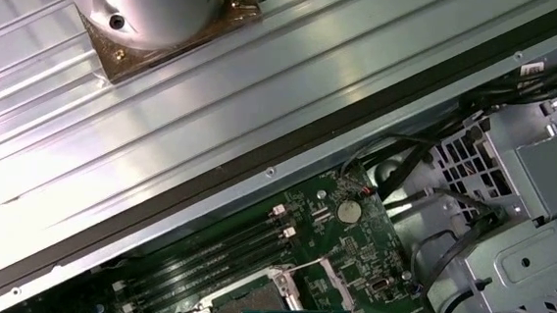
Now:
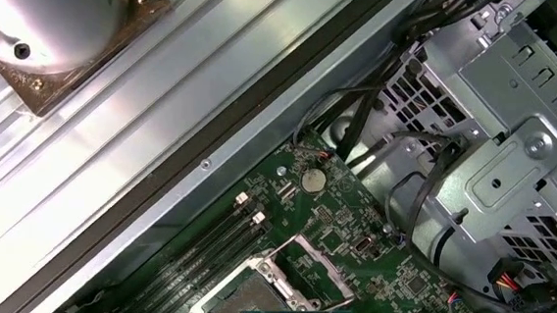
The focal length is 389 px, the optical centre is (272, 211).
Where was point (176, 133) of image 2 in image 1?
[231, 133]
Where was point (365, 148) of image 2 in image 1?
[404, 195]
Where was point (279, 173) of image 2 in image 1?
[319, 196]
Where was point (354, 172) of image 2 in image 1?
[389, 214]
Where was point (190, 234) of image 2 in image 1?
[220, 230]
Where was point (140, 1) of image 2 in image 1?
[234, 5]
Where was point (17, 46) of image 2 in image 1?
[113, 16]
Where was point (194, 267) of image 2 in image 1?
[216, 261]
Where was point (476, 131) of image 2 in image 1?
[518, 209]
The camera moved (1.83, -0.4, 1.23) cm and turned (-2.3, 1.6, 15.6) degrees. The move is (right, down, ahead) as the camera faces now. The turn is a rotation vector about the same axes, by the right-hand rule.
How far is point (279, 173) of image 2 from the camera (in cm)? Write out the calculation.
Match in image 1: (319, 196)
Lens distortion: small
Corrected for the turn = (319, 196) rotated by (2.3, -1.6, -15.6) degrees = (300, 170)
Shift in x = 300 - 279 = 21 px
Pixels from centre = 300 - 272 = 28 px
Depth = (focal length * move right - pixels from centre * move ahead) / shift = (389 * 1.83 - 28 * 1.23) / 21 = (711.87 - 34.44) / 21 = 677.43 / 21 = 32.3 cm
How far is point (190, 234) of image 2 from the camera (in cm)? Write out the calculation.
Match in image 1: (220, 230)
Lens distortion: small
Corrected for the turn = (220, 230) rotated by (2.3, -1.6, -15.6) degrees = (214, 229)
Shift in x = 214 - 190 = 24 px
Pixels from centre = 214 - 272 = -58 px
Depth = (focal length * move right - pixels from centre * move ahead) / shift = (389 * 1.83 - (-58) * 1.23) / 24 = (711.87 - (-71.34)) / 24 = 783.21 / 24 = 32.6 cm
